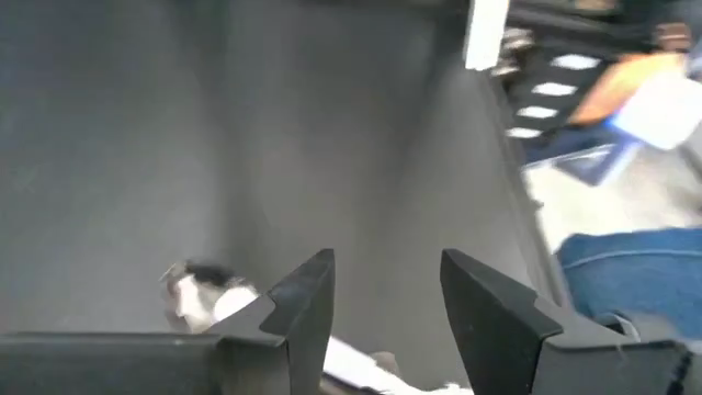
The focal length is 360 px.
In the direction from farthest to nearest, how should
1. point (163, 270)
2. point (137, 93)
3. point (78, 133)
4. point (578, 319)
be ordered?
point (137, 93) → point (78, 133) → point (163, 270) → point (578, 319)

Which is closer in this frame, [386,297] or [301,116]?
[386,297]

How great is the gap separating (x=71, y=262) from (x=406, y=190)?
0.210 m

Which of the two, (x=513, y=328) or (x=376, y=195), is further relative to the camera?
(x=376, y=195)

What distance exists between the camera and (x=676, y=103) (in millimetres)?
601

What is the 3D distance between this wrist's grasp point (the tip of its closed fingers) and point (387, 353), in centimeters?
10.0

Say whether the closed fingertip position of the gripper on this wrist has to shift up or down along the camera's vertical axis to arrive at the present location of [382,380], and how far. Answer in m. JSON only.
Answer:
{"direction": "down", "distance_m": 0.069}

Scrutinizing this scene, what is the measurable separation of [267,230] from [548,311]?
0.595 ft

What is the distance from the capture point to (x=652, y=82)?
0.613 meters

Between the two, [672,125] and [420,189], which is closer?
[420,189]

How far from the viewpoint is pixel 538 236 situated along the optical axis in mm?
253

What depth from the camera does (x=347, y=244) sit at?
22.6cm

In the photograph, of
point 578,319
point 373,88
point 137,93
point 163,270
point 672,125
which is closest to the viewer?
point 578,319

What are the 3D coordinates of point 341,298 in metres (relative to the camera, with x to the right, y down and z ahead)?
(-0.007, 0.056, 0.203)

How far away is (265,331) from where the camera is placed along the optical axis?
5.8 centimetres

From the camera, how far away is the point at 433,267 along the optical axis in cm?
22.5

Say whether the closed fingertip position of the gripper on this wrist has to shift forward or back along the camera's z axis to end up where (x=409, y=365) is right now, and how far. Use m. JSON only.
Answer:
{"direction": "forward", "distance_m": 0.077}

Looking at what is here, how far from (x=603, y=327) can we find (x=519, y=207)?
22.1 centimetres

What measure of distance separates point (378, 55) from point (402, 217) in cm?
21.0

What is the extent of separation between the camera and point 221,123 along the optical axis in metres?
0.277

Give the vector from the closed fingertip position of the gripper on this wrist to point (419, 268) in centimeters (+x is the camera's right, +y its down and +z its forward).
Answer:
(3.1, 2.3, 11.4)

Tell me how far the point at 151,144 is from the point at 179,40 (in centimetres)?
14.3

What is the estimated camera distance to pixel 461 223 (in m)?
0.251

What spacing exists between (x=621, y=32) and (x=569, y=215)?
1.008 metres

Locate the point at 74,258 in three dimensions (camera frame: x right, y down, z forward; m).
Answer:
(-0.155, 0.032, 0.194)

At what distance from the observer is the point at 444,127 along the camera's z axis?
31.6 cm

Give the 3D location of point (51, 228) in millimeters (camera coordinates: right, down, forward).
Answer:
(-176, 16, 203)
